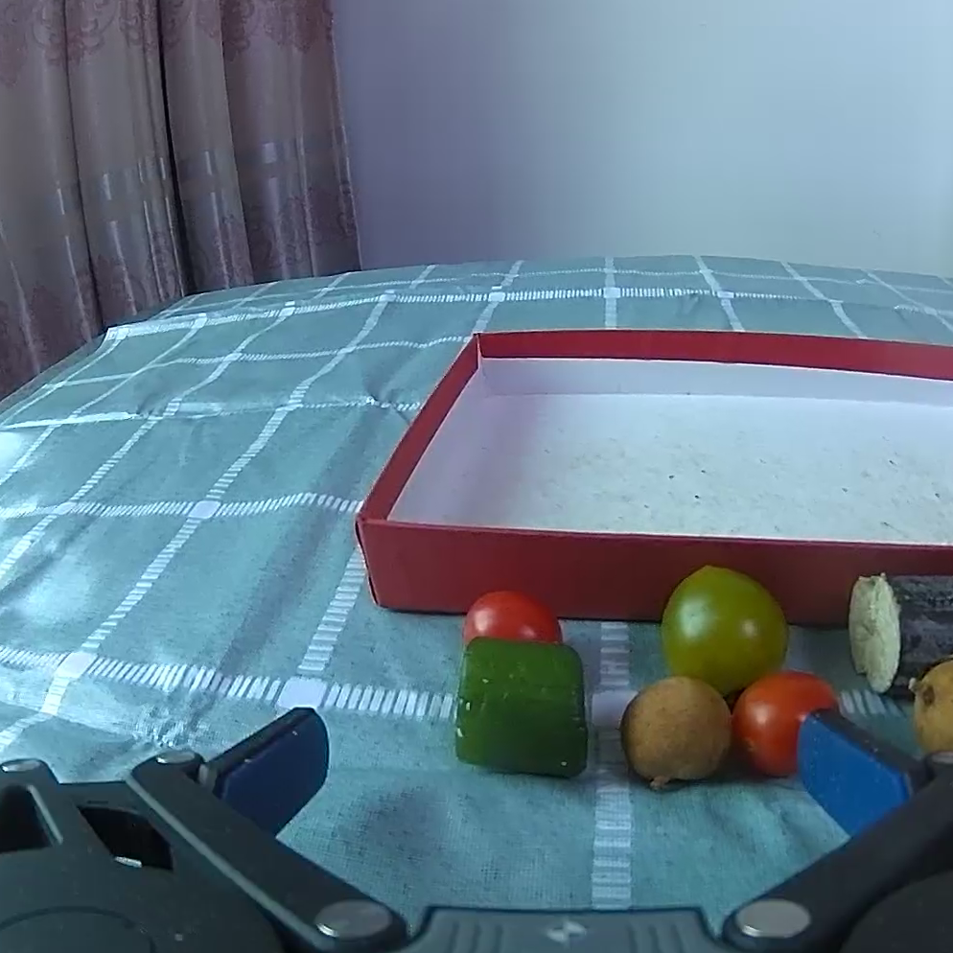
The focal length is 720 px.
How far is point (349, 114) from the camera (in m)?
1.170
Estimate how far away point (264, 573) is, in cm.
24.7
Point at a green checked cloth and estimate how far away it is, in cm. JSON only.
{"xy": [124, 568], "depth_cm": 25.2}
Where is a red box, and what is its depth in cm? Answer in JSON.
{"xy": [566, 468], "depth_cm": 30.3}
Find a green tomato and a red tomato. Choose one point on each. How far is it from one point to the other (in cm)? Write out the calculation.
Green tomato: at (720, 628), depth: about 18.1 cm
Red tomato: at (774, 706), depth: about 16.2 cm
Offset in the image plane: about 1.9 cm
Depth offset = 18.1 - 16.2 = 1.9 cm
Total distance = sqrt(offset in the image plane^2 + depth offset^2) = sqrt(1.9^2 + 1.9^2) = 2.7 cm
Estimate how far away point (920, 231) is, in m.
1.005
